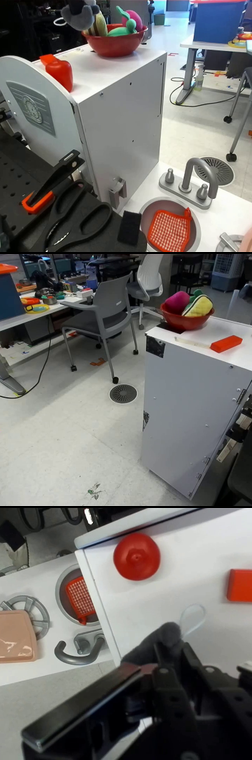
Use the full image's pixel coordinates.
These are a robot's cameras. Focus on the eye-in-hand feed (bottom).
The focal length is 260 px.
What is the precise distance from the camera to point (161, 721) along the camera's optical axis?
0.087 metres

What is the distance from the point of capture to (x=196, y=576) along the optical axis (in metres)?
0.250

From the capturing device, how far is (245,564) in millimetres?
241

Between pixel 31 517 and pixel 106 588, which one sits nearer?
pixel 106 588

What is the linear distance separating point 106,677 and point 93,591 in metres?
0.164

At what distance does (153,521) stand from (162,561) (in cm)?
4.3

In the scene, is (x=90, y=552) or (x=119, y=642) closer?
(x=90, y=552)

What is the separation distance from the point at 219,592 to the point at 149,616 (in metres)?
0.074

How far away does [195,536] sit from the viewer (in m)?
0.238

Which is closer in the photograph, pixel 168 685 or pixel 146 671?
pixel 168 685

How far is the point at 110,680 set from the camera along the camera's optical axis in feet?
0.389

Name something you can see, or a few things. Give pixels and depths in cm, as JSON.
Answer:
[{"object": "red pepper-like toy", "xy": [136, 557], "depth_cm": 20.8}, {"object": "grey bear", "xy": [147, 649], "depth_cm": 16.8}]

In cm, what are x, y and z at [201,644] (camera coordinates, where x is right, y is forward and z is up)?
(8.0, 27.3, -1.1)

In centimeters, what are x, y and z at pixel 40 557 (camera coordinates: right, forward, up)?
(-32.8, 99.2, 29.5)

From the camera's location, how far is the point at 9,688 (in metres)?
1.322

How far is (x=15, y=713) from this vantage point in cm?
137.0

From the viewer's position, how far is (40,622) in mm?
673

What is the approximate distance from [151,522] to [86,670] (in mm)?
1074
